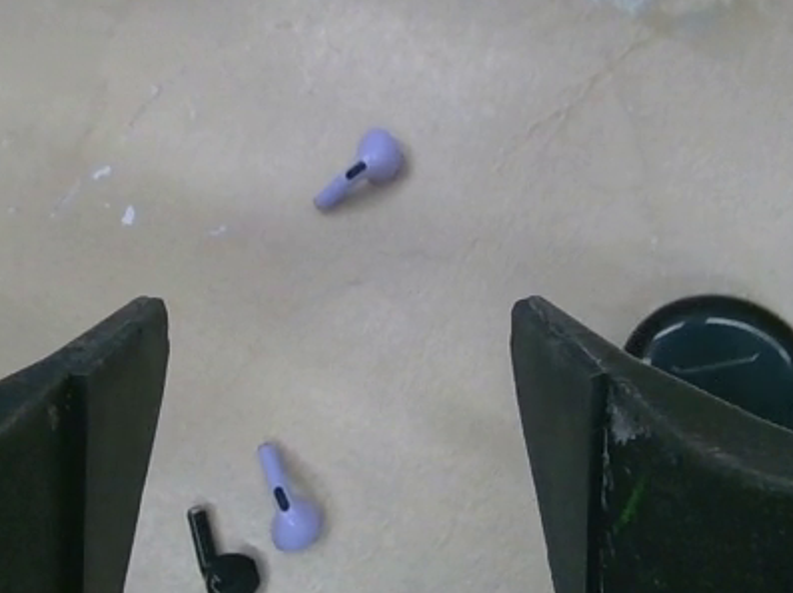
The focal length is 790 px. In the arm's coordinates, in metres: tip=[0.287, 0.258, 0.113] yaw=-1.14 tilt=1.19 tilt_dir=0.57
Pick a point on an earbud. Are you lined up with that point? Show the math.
Earbud: at (378, 162)
Spot straight below the gripper: (448, 365)
Offset right in the picture ≈ -0.017 m
Offset up in the picture ≈ 0.062 m
Picture right, in the arm's axes = (cos(yaw), sin(yaw)) = (cos(-1.14), sin(-1.14)) = (0.418, -0.909)
Picture up, in the arm's axes = (-sin(yaw), cos(yaw)) = (0.909, 0.418)
Move = offset right × picture right + offset up × picture up = -0.017 × (0.418, -0.909) + 0.062 × (0.909, 0.418) = (0.049, 0.041) m
Goal = tip + move = (0.287, 0.258) + (0.049, 0.041) = (0.336, 0.299) m
Length of the move = √(0.049² + 0.041²) = 0.064 m
Lined up (within 0.02 m)? 0.064 ≥ 0.02, so no
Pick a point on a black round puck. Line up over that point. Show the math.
Black round puck: at (720, 342)
Spot straight below the gripper: (448, 365)
Offset right in the picture ≈ 0.074 m
Offset up in the picture ≈ 0.001 m
Picture right, in the arm's axes = (cos(yaw), sin(yaw)) = (cos(-1.14), sin(-1.14)) = (0.418, -0.909)
Picture up, in the arm's axes = (-sin(yaw), cos(yaw)) = (0.909, 0.418)
Move = offset right × picture right + offset up × picture up = 0.074 × (0.418, -0.909) + 0.001 × (0.909, 0.418) = (0.032, -0.067) m
Goal = tip + move = (0.287, 0.258) + (0.032, -0.067) = (0.319, 0.191) m
Length of the move = √(0.032² + (-0.067)²) = 0.074 m
Lined up before moving (within 0.02 m)? 0.074 ≥ 0.02, so no
